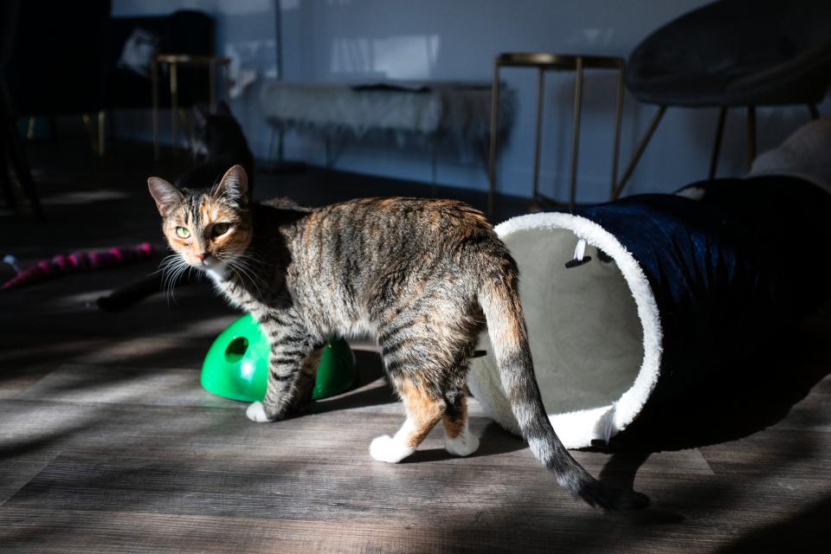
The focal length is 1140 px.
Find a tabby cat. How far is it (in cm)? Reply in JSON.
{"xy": [380, 297], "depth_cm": 110.3}
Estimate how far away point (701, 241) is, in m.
1.184
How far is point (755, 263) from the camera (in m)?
1.223
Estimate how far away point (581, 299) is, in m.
1.291
